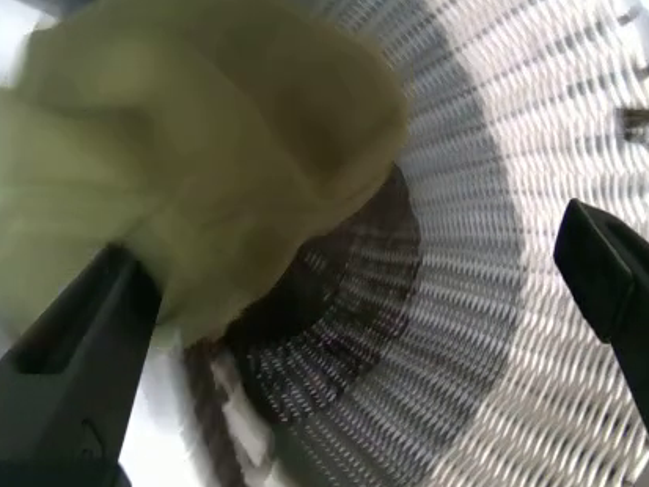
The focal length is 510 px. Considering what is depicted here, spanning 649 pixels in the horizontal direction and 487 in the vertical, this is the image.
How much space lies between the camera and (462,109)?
0.450 metres

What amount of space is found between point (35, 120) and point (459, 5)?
33.2cm

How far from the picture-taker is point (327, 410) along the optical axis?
574mm

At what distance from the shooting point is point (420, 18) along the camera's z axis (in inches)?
16.48

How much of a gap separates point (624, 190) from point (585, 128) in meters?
0.052

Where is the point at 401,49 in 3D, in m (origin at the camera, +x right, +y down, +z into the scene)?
(0.070, -0.177, 0.456)

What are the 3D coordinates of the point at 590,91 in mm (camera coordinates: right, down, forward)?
(182, -104, 342)

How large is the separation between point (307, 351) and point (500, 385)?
0.249 metres

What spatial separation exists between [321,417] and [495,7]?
0.438 m

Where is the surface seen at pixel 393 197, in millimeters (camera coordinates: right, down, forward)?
(79, -54, 588)

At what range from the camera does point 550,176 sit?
15.96 inches

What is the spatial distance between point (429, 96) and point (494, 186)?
10.3 cm

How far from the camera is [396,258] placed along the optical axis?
1.995 feet

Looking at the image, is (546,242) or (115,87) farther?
(546,242)

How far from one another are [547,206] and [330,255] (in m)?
0.283

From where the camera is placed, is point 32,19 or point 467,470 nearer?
point 467,470

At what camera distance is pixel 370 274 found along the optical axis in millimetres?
626

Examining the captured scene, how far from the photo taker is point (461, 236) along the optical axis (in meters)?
0.527

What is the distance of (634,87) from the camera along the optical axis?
1.040 ft

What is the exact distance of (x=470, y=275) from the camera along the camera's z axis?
52.3 centimetres

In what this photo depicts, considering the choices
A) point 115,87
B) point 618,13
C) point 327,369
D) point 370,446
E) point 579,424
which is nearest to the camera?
point 115,87

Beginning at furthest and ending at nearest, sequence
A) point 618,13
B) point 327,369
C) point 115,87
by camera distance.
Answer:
point 327,369, point 618,13, point 115,87

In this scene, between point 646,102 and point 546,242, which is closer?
point 646,102
